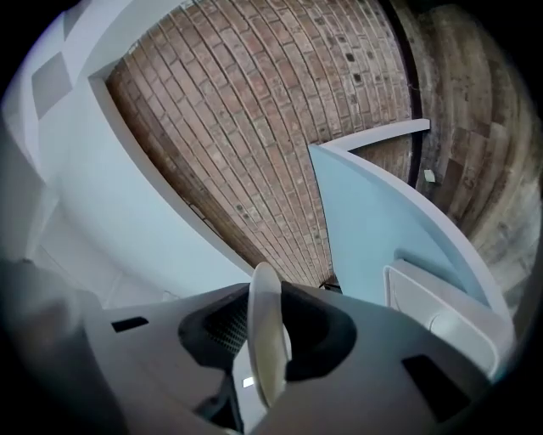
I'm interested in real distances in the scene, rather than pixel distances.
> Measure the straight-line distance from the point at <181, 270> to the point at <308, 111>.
138.5 cm
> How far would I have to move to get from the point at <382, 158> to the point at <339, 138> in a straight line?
31.6 cm
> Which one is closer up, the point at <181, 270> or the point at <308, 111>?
the point at <308, 111>
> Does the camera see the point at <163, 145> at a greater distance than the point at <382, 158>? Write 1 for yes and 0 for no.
0
